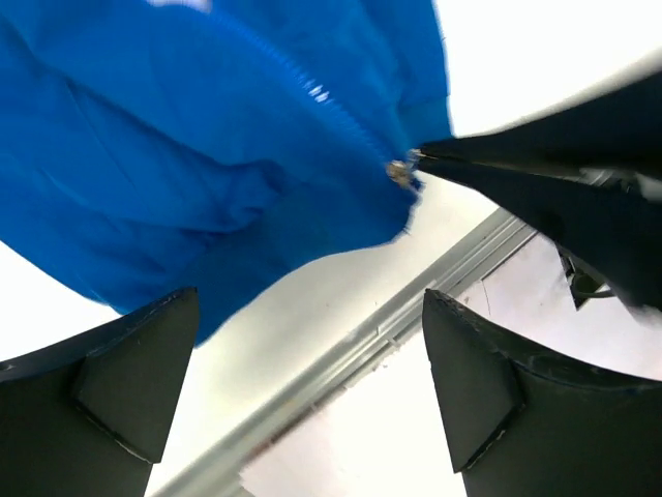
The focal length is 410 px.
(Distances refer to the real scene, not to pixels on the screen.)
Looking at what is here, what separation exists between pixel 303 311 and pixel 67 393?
26.7cm

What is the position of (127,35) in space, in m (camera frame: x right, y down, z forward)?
(-0.102, -0.113, 0.209)

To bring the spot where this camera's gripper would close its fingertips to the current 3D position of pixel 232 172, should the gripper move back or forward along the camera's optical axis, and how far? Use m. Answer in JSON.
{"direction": "forward", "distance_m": 0.093}

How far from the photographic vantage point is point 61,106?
22.2 centimetres

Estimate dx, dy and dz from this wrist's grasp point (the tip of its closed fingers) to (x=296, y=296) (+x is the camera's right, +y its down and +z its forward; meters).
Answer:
(-0.017, 0.019, 0.184)

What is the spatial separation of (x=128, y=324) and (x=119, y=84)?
163mm

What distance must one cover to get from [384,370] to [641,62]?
39.6cm

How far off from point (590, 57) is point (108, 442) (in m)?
0.468

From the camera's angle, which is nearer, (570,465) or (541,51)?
(570,465)

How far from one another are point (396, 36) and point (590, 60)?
0.731 feet

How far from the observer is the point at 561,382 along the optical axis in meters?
0.064

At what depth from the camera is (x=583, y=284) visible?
0.446m

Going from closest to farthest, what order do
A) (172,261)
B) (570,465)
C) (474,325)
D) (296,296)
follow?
1. (570,465)
2. (474,325)
3. (172,261)
4. (296,296)

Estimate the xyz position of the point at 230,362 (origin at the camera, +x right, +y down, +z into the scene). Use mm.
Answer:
(-75, 89, 328)

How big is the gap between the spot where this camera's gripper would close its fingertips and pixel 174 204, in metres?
0.137

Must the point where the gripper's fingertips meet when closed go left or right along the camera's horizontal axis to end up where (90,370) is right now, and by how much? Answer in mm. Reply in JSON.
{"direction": "left", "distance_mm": 42}

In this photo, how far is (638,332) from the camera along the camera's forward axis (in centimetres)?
50.6

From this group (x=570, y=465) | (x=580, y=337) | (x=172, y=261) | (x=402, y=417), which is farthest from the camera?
(x=580, y=337)

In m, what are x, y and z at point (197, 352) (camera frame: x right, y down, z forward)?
(-0.098, 0.078, 0.316)

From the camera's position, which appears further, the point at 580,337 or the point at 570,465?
the point at 580,337

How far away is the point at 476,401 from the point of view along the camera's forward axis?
95 mm

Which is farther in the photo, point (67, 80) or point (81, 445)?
point (67, 80)

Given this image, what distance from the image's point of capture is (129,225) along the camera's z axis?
0.249m

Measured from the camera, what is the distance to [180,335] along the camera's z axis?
5.17 inches

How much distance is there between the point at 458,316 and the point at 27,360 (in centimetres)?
10.2

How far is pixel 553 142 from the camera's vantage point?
4.32 inches

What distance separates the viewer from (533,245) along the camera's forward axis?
407mm
